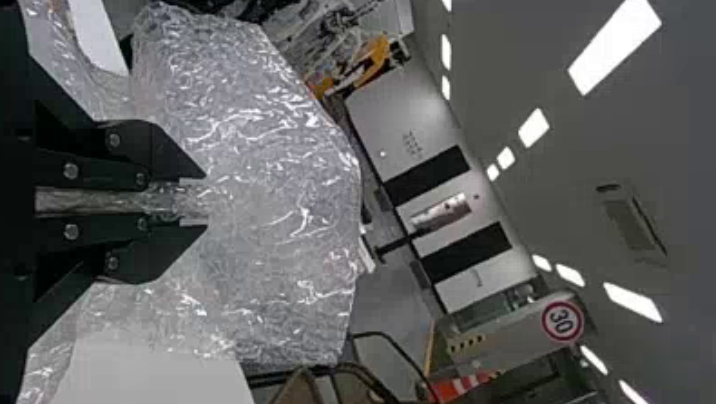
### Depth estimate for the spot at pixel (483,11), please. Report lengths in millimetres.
Maybe 4787 millimetres.

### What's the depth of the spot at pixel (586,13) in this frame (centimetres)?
283.4 centimetres.

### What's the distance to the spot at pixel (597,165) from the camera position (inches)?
Maybe 151.2 inches.

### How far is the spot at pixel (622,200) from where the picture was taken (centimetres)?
356.7 centimetres.

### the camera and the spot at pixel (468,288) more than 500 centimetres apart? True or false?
True

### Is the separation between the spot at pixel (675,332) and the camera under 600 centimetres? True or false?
True

